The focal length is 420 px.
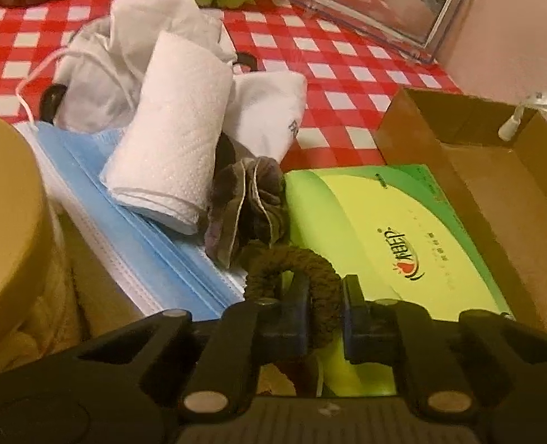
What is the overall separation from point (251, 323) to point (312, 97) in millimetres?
348

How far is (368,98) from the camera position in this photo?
0.430 m

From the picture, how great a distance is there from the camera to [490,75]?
0.471 metres

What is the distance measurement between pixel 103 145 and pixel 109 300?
0.100 m

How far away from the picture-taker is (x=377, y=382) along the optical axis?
0.152m

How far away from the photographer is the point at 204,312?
6.42 inches

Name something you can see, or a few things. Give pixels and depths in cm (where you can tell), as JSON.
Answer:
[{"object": "dark green hair tie", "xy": [292, 275]}, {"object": "grey scrunchie", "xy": [242, 209], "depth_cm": 19.6}, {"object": "green tissue pack", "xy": [397, 245], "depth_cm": 19.8}, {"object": "rolled white towel", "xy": [169, 144], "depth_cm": 20.4}]

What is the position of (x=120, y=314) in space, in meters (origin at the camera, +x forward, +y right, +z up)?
(0.162, -0.064, -0.039)

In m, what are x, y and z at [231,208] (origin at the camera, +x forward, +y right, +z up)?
(0.195, -0.020, 0.006)

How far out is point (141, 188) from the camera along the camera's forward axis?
190 millimetres

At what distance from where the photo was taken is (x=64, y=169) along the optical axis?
0.183m

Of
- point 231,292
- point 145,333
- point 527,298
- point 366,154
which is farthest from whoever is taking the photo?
point 366,154

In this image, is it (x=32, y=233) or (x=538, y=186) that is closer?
(x=32, y=233)

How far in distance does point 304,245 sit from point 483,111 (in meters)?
0.298

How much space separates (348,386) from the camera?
6.73 inches

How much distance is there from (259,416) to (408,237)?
0.529 ft

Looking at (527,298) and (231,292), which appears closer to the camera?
(231,292)

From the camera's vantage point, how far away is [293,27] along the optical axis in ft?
1.594
